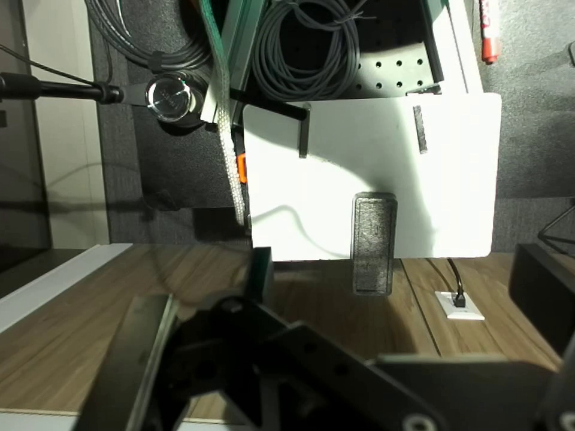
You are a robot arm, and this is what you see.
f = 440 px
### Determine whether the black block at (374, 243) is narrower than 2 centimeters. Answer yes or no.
No

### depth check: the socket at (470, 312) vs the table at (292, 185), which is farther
The socket

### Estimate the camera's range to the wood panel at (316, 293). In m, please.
1.180 meters

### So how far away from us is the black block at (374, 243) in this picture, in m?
0.559 meters

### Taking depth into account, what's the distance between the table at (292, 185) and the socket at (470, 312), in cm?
72.6 centimeters

